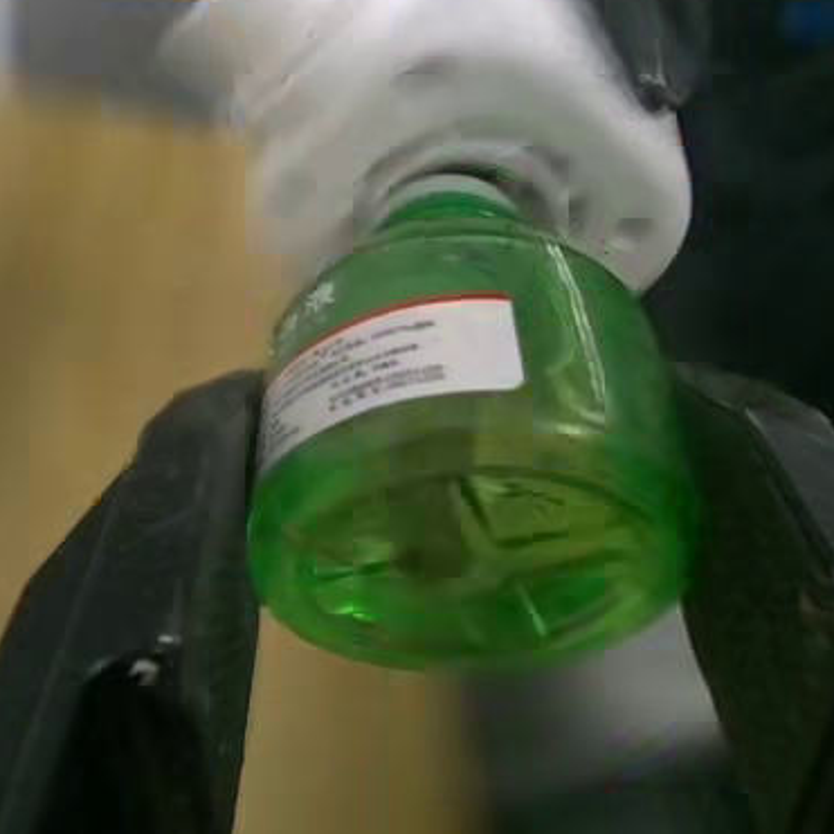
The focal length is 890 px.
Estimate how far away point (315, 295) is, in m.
0.084
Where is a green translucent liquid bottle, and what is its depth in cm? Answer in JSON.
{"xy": [475, 500], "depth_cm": 7.0}
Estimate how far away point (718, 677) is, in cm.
7.4
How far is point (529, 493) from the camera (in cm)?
7.0
